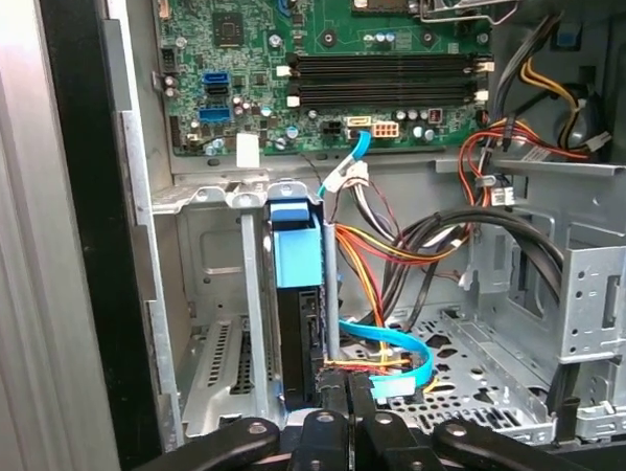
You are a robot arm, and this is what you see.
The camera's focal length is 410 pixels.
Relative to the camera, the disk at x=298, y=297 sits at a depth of 196 mm.
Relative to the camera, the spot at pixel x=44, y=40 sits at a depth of 145 mm.
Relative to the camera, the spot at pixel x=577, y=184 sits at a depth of 236 mm.
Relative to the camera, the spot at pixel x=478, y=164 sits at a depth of 331 mm.
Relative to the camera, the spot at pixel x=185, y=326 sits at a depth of 311 mm.
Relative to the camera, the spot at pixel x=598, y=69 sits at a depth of 339 mm.
